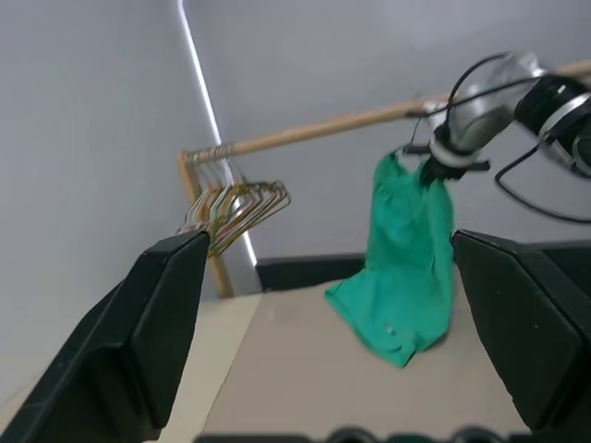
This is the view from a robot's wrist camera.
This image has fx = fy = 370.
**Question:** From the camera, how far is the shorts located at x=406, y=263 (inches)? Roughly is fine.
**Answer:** 26

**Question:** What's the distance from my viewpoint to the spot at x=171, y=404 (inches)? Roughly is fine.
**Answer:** 3

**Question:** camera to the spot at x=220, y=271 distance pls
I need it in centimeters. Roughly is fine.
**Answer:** 80

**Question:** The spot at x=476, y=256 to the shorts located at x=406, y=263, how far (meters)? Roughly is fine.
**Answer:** 0.59

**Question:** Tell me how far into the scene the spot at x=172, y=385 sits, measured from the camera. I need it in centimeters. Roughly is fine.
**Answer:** 7

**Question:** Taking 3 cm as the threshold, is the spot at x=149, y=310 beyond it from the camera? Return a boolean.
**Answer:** True

